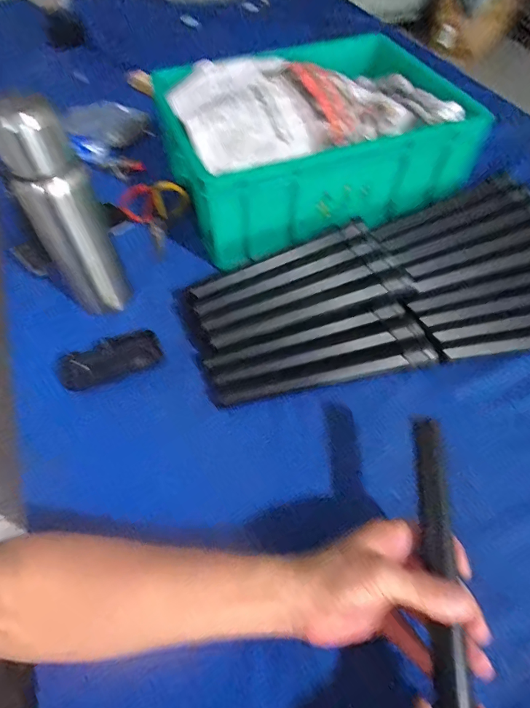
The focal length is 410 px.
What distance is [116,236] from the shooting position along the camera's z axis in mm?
612

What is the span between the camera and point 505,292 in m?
0.52

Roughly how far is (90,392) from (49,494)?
0.11 m

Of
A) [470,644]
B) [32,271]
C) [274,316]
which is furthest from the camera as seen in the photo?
[32,271]

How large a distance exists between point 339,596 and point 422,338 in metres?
0.30

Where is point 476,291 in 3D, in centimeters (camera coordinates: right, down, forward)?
(26.7, -7.9, 52.1)

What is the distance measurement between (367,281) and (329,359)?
0.11 meters

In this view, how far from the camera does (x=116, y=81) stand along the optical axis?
110.6cm

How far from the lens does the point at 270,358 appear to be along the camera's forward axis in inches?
18.75

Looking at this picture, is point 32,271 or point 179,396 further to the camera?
point 32,271

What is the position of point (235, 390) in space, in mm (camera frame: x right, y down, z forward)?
(-33, 41, 464)

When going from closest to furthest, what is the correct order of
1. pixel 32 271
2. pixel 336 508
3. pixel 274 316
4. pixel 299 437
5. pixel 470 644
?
1. pixel 470 644
2. pixel 336 508
3. pixel 299 437
4. pixel 274 316
5. pixel 32 271

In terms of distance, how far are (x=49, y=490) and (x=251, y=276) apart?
1.068 feet

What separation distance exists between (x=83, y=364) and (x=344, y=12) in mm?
1353

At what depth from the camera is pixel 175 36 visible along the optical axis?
1130mm

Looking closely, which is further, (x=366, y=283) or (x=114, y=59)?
(x=114, y=59)

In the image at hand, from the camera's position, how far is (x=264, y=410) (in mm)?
454

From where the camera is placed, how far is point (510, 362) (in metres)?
0.48

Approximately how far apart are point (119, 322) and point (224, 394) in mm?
170

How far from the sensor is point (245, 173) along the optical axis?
1.547ft

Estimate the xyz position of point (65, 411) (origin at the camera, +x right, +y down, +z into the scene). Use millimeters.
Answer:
(-216, 62, 447)

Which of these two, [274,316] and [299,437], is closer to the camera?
[299,437]

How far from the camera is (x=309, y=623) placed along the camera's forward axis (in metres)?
0.30
